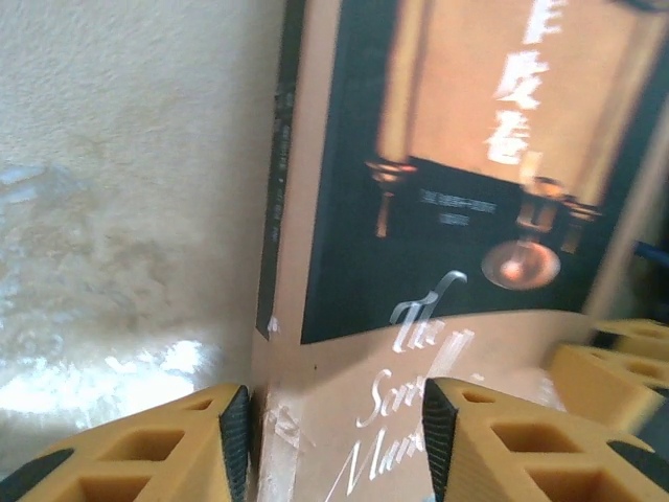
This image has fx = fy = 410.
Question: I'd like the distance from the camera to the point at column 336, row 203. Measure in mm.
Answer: approximately 95 millimetres

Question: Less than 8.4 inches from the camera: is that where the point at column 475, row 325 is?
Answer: yes

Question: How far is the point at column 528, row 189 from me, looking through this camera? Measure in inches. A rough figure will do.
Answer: approximately 5 inches

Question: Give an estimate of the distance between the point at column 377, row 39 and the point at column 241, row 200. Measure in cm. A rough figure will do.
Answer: approximately 5 centimetres

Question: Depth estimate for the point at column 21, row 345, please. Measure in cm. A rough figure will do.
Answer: approximately 9 centimetres

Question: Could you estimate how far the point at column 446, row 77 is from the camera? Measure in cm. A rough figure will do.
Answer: approximately 10 centimetres

